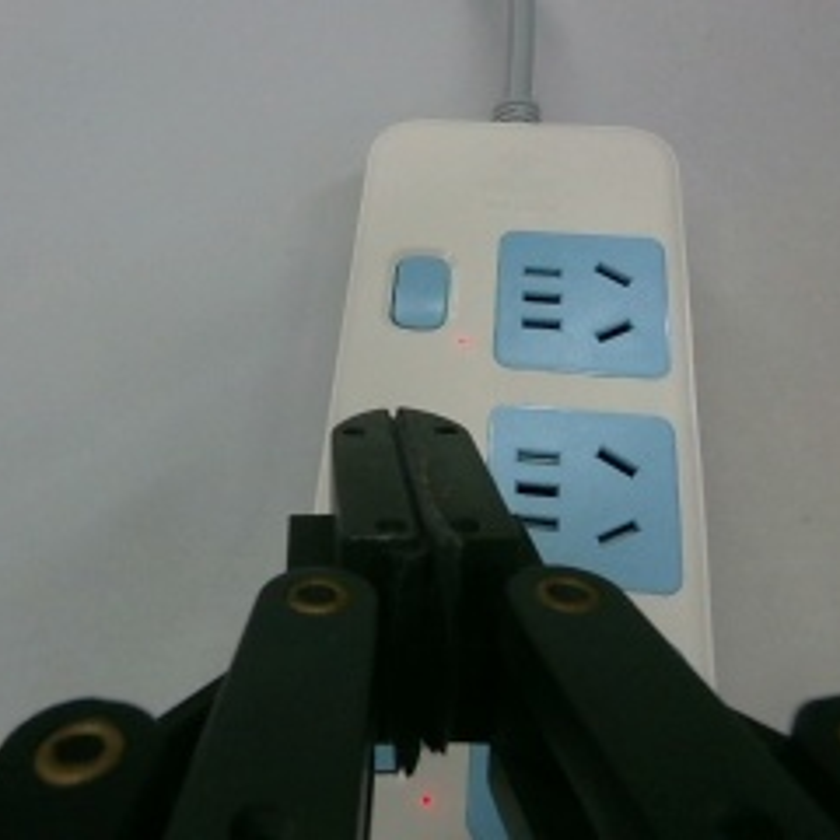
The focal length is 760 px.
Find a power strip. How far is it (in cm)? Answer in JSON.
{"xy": [516, 316], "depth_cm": 15.5}
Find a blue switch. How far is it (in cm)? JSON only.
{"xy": [421, 271], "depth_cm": 16.3}
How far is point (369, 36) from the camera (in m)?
0.234
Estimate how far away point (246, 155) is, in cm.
21.8
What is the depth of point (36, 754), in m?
0.056
